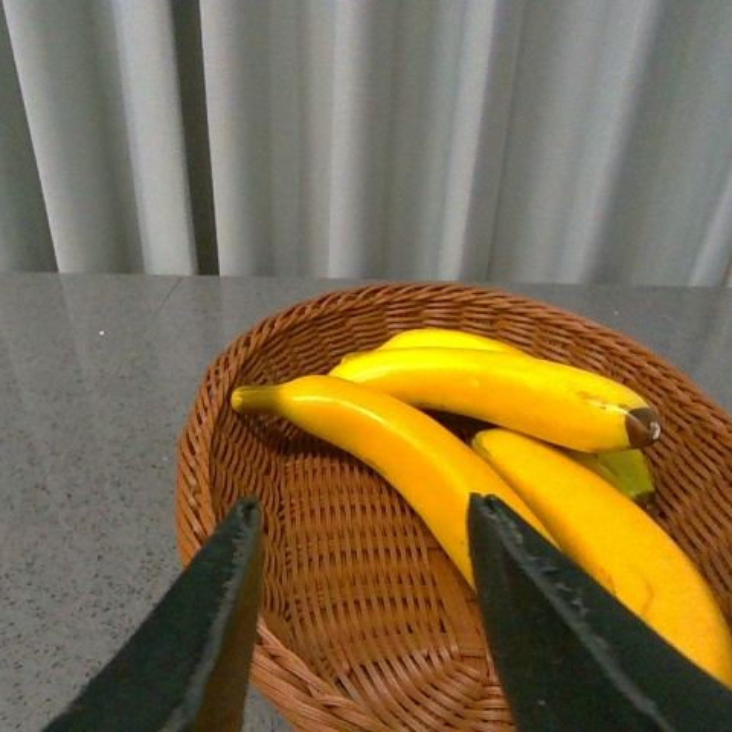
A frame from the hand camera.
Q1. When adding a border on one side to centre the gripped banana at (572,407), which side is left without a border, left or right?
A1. Left.

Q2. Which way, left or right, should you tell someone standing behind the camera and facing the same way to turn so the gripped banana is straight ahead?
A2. Right.

